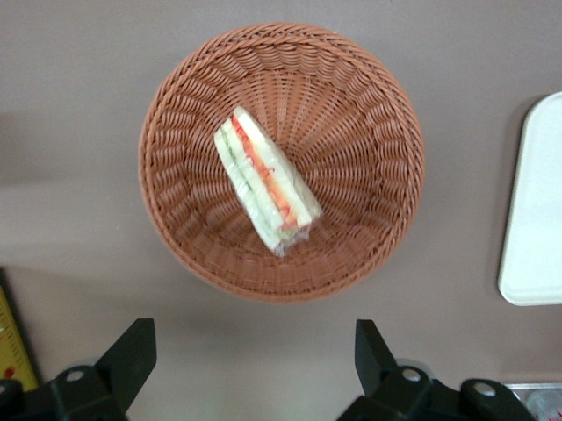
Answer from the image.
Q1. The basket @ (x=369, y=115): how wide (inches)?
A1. The basket @ (x=369, y=115) is approximately 11.4 inches in width.

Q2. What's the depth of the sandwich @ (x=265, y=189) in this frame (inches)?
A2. The camera sees the sandwich @ (x=265, y=189) at a depth of 12.0 inches.

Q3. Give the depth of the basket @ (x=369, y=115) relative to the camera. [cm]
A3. The distance from the camera to the basket @ (x=369, y=115) is 36.0 centimeters.

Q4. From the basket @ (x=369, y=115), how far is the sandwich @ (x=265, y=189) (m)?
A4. The vector from the basket @ (x=369, y=115) to the sandwich @ (x=265, y=189) has a length of 0.146 meters.

